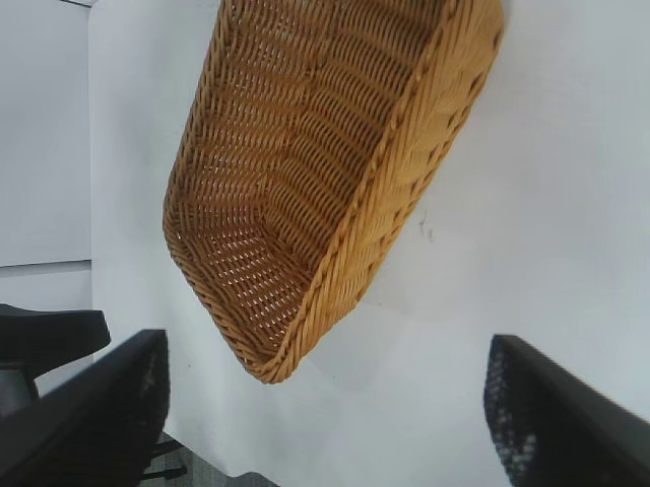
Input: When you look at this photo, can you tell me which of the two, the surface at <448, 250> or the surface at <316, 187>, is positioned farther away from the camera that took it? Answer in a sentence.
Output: For the surface at <448, 250> versus the surface at <316, 187>, the deeper object is the surface at <316, 187>.
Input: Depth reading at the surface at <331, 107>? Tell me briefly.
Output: Measured from the camera, the surface at <331, 107> is 381mm away.
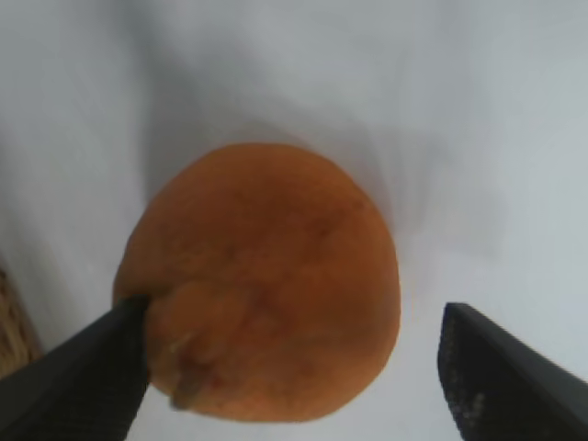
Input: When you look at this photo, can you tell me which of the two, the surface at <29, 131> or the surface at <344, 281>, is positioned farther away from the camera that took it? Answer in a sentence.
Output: For the surface at <29, 131> versus the surface at <344, 281>, the deeper object is the surface at <29, 131>.
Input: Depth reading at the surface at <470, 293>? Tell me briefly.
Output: Measured from the camera, the surface at <470, 293> is 153mm away.
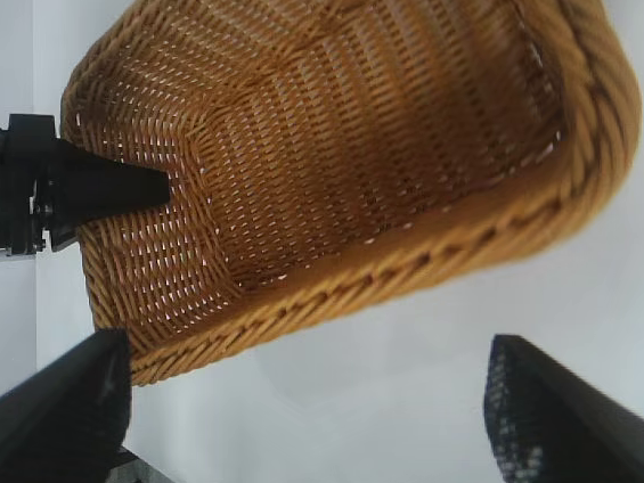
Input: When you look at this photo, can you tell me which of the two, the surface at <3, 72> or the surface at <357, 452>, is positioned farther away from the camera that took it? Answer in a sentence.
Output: For the surface at <3, 72> versus the surface at <357, 452>, the deeper object is the surface at <3, 72>.
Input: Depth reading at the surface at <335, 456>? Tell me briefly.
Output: Measured from the camera, the surface at <335, 456> is 391mm away.
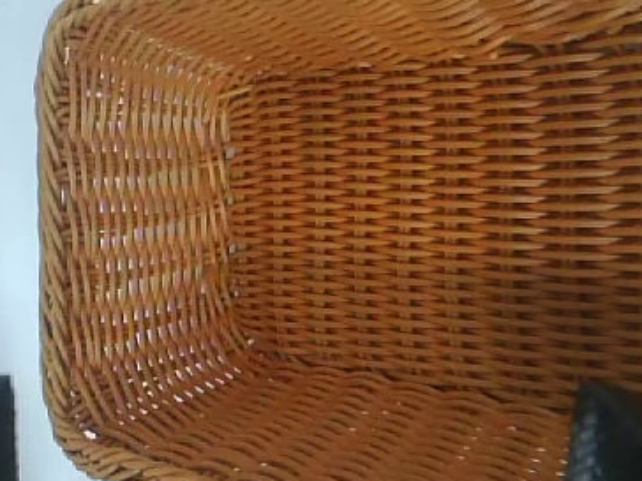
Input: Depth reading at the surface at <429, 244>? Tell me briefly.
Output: Measured from the camera, the surface at <429, 244> is 327mm away.
